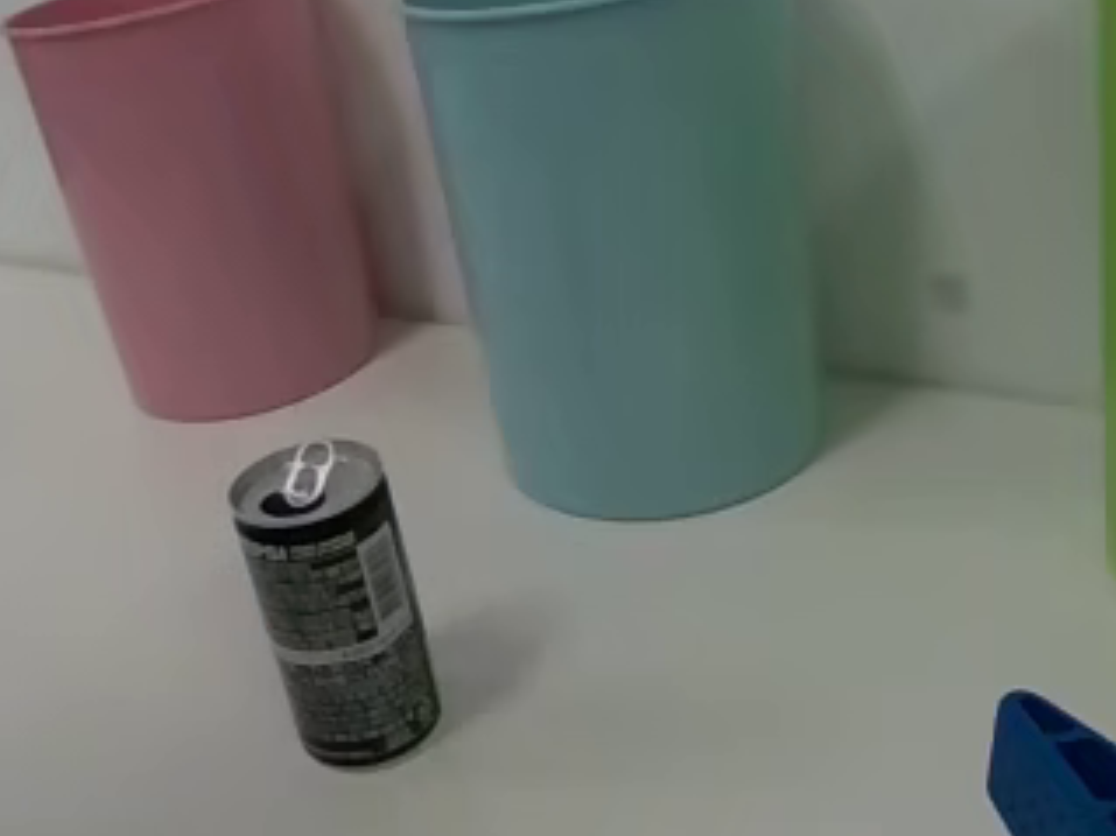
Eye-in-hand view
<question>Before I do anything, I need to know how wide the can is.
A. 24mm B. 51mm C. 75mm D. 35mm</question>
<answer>B.</answer>
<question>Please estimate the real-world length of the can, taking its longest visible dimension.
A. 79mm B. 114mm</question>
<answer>B.</answer>
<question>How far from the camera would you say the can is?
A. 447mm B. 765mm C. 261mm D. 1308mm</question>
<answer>A.</answer>
